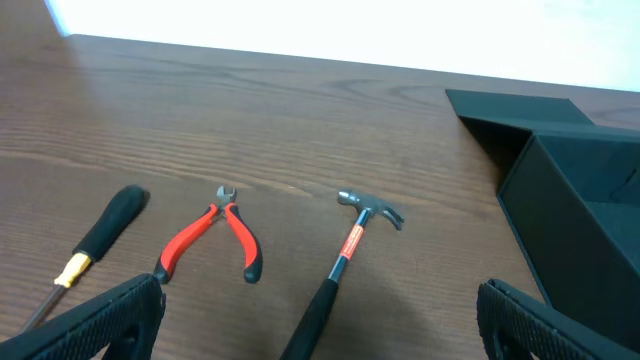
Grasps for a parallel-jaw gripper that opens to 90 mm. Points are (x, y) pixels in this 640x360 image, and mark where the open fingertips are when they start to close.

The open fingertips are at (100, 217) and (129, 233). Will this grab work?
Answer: Yes

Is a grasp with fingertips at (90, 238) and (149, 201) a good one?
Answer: No

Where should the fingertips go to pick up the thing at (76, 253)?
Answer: [[81, 228], [134, 241]]

